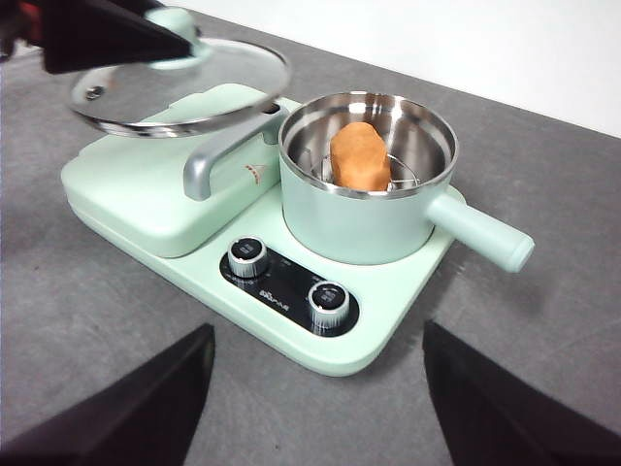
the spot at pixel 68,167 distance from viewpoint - 428 mm
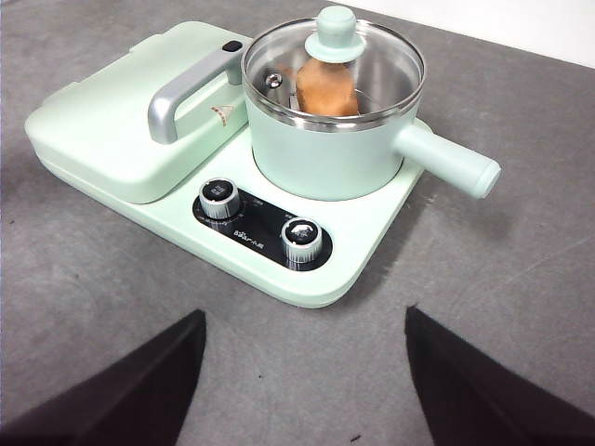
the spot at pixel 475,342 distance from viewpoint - 354 mm
